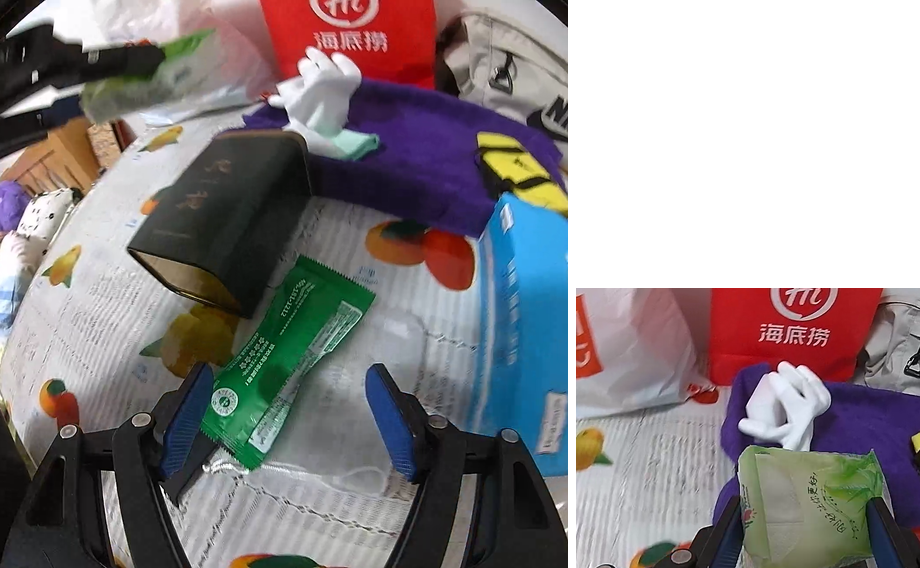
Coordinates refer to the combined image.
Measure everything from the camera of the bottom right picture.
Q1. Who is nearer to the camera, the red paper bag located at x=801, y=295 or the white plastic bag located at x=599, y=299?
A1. The white plastic bag

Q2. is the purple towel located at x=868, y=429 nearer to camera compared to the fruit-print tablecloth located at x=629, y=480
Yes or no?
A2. No

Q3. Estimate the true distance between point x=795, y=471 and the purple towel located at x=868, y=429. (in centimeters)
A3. 29.2 centimeters

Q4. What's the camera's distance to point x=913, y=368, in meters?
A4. 0.373 meters

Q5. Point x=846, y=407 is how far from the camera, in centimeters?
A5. 38.8 centimeters

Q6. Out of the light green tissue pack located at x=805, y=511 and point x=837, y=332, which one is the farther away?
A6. Point x=837, y=332

